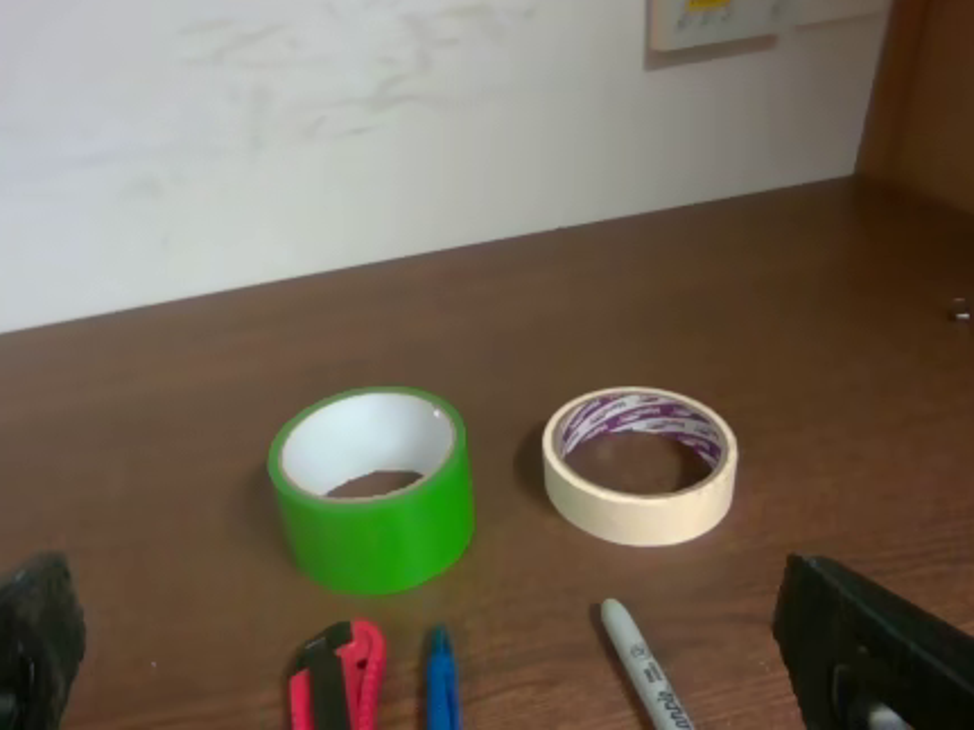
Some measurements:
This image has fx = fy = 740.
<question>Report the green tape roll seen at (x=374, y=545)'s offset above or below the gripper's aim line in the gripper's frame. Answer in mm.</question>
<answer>down 141 millimetres</answer>
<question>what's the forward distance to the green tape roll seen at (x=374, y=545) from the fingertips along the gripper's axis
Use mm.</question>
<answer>approx. 167 millimetres</answer>
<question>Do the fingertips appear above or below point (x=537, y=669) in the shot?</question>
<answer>above</answer>
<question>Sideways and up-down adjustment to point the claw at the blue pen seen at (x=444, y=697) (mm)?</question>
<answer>right 3 millimetres and down 162 millimetres</answer>
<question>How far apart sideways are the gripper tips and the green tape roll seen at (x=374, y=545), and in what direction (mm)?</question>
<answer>left 26 millimetres</answer>
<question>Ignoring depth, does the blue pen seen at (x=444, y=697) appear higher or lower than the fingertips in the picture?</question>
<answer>lower</answer>
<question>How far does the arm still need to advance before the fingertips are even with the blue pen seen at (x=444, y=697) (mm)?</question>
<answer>approx. 112 millimetres</answer>
